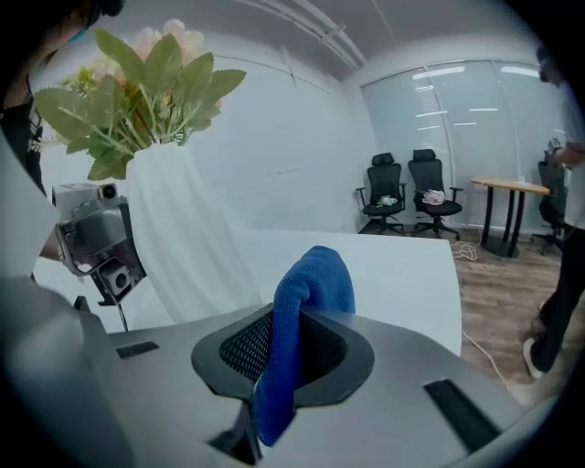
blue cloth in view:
Yes.
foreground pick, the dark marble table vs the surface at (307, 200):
No dark marble table in view.
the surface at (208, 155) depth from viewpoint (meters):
0.67
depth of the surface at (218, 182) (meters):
0.73
